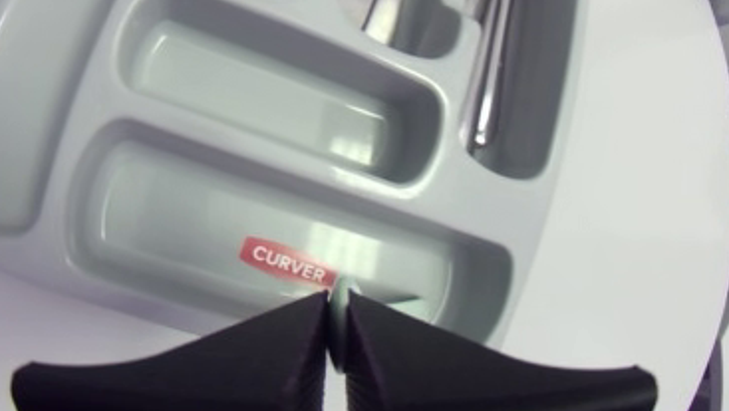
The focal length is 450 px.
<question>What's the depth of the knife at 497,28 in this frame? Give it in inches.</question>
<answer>Around 9 in</answer>
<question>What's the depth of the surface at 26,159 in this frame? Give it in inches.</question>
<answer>Around 6 in</answer>
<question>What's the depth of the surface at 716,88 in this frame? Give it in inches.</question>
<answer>Around 15 in</answer>
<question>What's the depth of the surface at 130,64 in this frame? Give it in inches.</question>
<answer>Around 6 in</answer>
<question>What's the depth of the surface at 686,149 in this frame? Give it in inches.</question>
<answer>Around 13 in</answer>
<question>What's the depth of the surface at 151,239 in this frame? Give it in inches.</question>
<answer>Around 7 in</answer>
